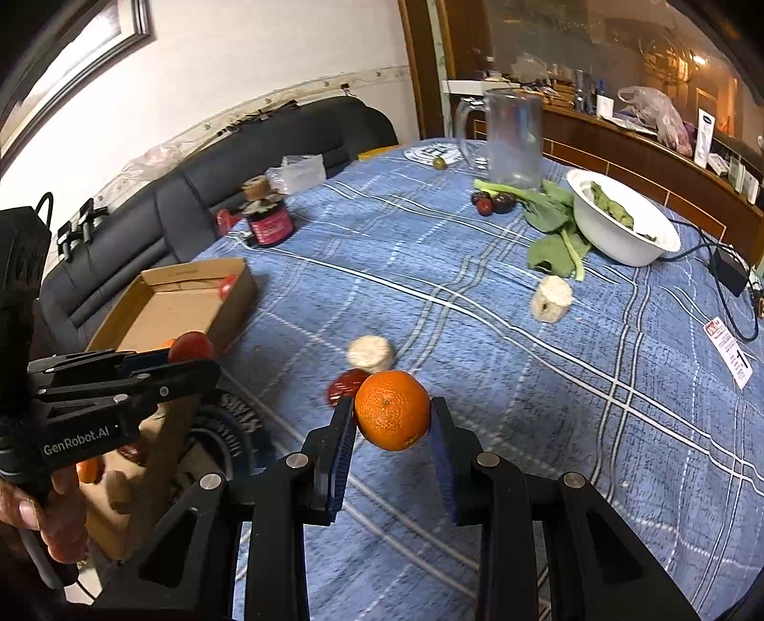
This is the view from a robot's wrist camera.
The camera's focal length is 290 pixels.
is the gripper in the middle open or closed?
partly open, around an orange fruit
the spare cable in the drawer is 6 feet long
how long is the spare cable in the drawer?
6 feet
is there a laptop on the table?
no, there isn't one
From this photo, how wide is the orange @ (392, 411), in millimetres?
Approximately 28 mm
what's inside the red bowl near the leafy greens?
the bowl is white, with some greens in it
